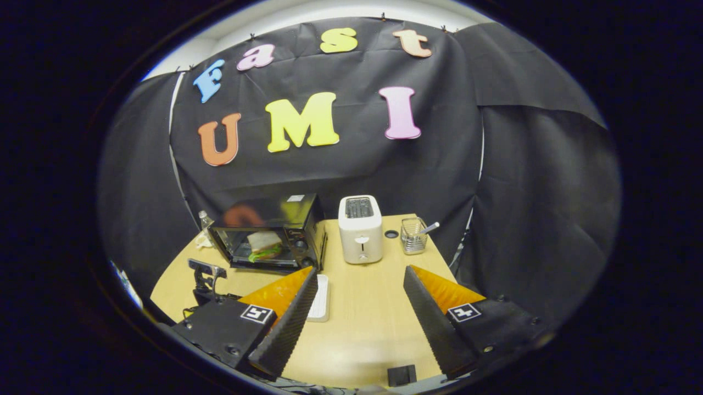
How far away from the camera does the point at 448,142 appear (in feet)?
2.379

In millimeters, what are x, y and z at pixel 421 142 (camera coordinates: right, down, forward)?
(312, -307, 731)

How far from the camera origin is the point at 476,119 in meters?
0.659

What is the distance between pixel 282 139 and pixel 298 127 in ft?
0.327

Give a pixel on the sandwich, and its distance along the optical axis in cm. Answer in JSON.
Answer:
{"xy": [263, 245], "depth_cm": 49.5}

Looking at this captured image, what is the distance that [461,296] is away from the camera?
8.0 centimetres

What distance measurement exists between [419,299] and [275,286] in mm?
102

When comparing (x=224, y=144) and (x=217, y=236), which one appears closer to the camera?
(x=217, y=236)

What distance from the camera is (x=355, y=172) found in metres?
0.772

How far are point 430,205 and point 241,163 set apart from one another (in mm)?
994

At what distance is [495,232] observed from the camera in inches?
26.82

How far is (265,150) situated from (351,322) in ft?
2.752

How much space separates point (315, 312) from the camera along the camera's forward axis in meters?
0.307

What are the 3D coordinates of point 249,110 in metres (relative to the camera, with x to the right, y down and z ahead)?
(-0.523, -0.518, 0.652)

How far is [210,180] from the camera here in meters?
0.758

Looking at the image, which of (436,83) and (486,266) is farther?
(486,266)

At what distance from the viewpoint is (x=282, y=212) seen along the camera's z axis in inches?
18.29

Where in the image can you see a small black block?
(402,374)

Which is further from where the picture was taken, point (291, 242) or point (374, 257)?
point (374, 257)
